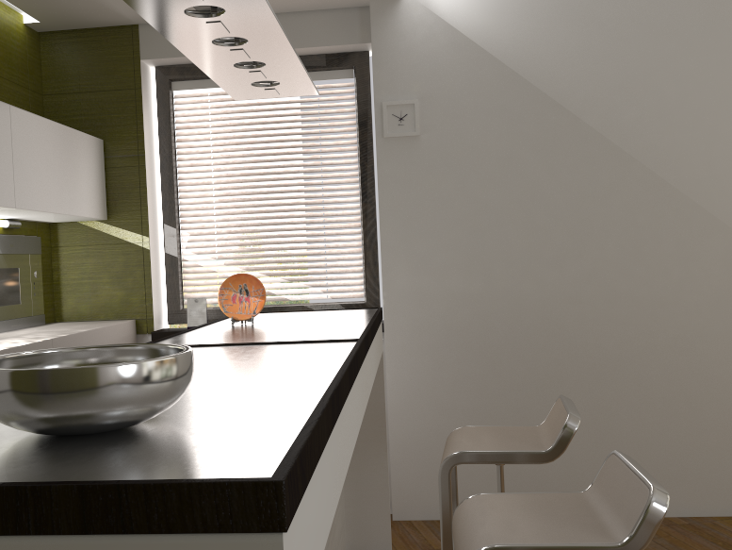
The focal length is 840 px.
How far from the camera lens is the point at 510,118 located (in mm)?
4243

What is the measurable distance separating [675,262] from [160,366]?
360cm

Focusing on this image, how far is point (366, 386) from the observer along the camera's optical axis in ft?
7.79

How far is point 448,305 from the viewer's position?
428cm

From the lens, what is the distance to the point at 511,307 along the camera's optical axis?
4263mm

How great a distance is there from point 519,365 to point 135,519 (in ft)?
11.7

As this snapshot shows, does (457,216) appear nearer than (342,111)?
Yes

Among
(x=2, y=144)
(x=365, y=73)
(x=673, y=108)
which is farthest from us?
(x=365, y=73)

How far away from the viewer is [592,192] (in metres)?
4.23

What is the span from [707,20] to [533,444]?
2.59m

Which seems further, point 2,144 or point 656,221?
point 656,221

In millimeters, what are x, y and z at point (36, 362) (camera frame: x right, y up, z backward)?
(-516, -137, -1281)

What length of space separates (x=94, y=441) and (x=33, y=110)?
3.72 metres

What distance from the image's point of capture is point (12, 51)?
415cm

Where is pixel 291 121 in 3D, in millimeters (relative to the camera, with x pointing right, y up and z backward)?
(-412, 848, -4604)

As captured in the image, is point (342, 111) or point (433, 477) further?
point (342, 111)

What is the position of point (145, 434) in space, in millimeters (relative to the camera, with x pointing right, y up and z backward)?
(-301, -217, -1124)

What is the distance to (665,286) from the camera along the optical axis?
422cm

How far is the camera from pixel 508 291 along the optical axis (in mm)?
4264

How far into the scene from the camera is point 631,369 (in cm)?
424

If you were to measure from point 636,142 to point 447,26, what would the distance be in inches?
43.4

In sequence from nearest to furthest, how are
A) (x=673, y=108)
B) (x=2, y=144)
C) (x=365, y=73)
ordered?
1. (x=2, y=144)
2. (x=673, y=108)
3. (x=365, y=73)

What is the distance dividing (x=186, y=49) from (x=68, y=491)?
5.89 ft
